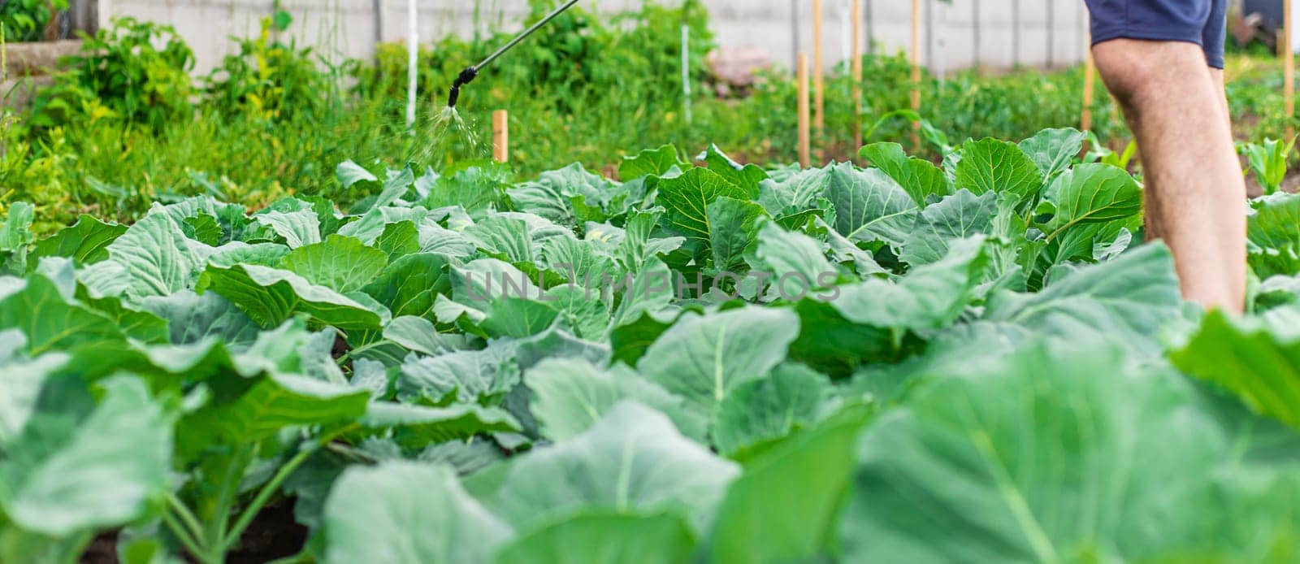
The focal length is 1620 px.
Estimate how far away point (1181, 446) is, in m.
1.25
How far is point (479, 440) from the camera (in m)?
1.65
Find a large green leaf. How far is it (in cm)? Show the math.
Pixel: (617, 473)
Edge pixels: (500, 486), (734, 466)
Size in the image = √((734 - 500)² + (486 - 466)²) = 235 px
Real size ≈ 20.0 cm
Distance = focal length · real size / size in the image = 1620 · 20.0 / 235 = 137.9 cm
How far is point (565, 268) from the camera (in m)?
2.04
